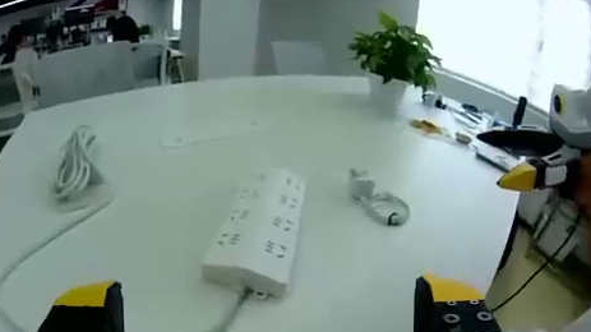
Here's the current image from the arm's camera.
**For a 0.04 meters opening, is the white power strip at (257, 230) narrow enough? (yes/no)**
No.

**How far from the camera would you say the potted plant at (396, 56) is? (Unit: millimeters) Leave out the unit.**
807

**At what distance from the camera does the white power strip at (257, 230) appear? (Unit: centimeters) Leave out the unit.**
29.8

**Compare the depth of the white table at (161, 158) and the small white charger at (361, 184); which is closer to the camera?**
small white charger

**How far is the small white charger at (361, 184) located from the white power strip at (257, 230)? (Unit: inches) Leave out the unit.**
7.9

